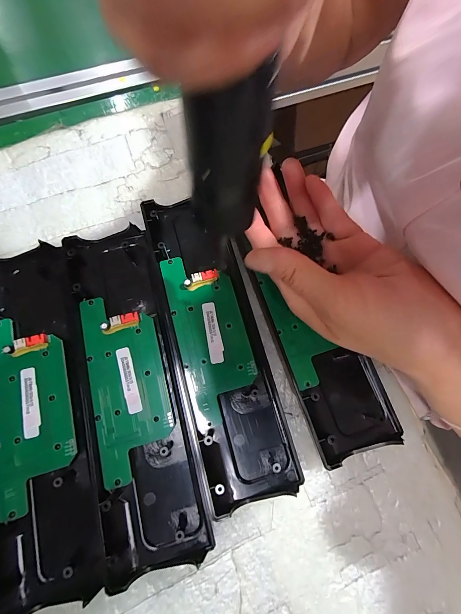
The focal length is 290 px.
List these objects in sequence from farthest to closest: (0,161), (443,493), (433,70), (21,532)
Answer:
(0,161) > (443,493) > (21,532) > (433,70)

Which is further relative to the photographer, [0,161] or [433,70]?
[0,161]

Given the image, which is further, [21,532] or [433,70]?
[21,532]

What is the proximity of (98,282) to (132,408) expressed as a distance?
0.357ft

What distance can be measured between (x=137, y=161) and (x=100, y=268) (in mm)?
118

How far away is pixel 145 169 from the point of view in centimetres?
28.2

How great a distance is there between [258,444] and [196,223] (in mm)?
192

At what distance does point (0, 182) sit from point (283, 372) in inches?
12.19

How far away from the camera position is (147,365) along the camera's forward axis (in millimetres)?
224

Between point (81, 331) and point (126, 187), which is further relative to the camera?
point (126, 187)

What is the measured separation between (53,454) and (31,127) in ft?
1.03

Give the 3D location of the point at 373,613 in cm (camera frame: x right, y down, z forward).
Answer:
(9.6, 20.7, 19.6)

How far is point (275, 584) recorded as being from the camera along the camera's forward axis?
7.78 inches

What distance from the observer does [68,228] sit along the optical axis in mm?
262

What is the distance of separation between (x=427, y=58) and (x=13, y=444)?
322 millimetres

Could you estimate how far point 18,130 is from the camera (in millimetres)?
299

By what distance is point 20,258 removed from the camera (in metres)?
0.24

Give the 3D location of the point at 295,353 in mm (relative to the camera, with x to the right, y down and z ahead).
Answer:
(51, 37, 231)

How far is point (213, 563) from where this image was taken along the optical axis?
0.20 m

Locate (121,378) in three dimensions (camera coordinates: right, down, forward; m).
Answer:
(-0.082, 0.054, 0.219)

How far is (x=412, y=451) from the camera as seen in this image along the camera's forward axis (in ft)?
0.74

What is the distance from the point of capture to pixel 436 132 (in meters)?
0.12

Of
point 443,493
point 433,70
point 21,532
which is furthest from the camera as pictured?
point 443,493
